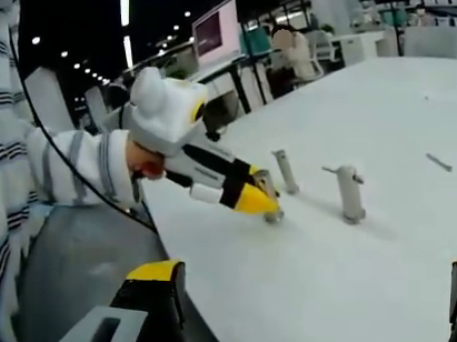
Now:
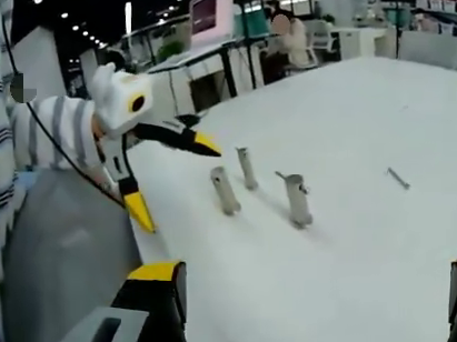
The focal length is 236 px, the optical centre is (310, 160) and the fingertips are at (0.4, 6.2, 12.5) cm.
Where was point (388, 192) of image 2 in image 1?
[432, 176]
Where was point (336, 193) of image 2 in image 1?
[382, 185]
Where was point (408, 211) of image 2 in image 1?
[454, 194]
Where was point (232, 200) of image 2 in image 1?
[275, 205]
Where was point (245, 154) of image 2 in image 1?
[283, 157]
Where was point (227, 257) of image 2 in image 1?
[278, 263]
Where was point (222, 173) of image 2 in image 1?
[267, 175]
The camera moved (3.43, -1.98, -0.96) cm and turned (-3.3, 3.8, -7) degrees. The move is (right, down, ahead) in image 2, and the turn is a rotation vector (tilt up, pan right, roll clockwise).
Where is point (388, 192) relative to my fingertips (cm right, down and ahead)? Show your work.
In image 1: (432, 176)
Lens distortion: too large to triangulate
Estimated depth ≈ 29.8 cm
Right of the camera ≈ 10.2 cm
Down from the camera ≈ 4.1 cm
Offset = (right, down, depth) − fingertips = (10.2, 4.1, 29.8) − (0.4, 6.2, 12.5) = (9.8, -2.1, 17.3) cm
If I closed now, would that point be between the fingertips? no
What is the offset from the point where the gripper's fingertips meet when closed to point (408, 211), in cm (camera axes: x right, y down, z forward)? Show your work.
In image 1: (454, 194)
Lens distortion: too large to triangulate
Estimated depth ≈ 26.6 cm
Right of the camera ≈ 11.9 cm
Down from the camera ≈ 6.2 cm
Offset = (right, down, depth) − fingertips = (11.9, 6.2, 26.6) − (0.4, 6.2, 12.5) = (11.5, 0.0, 14.1) cm
If I closed now, would that point be between the fingertips? no
